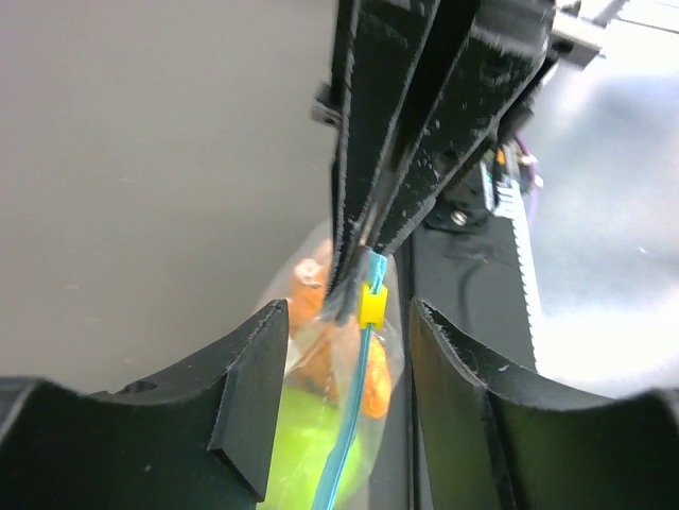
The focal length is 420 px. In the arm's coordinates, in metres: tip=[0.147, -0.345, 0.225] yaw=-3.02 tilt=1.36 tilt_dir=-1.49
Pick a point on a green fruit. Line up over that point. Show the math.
Green fruit: pixel (310, 422)
Spot straight below the gripper: (338, 329)
Offset right in the image ≈ -0.004 m
Offset up in the image ≈ -0.027 m
Image right, in the arm's axes = (cos(yaw), sin(yaw)) = (cos(-3.02), sin(-3.02)) = (-0.993, -0.121)
Image up, in the arm's axes = (-sin(yaw), cos(yaw)) = (0.121, -0.993)
Move = offset right × image right + offset up × image up = -0.004 × (-0.993, -0.121) + (-0.027) × (0.121, -0.993) = (0.001, 0.027) m
New position = tip + move = (0.147, -0.345) + (0.001, 0.027) = (0.148, -0.318) m
Distance to move = √(0.001² + 0.027²) = 0.027 m
Already lined up (within 0.02 m)? 0.027 ≥ 0.02, so no
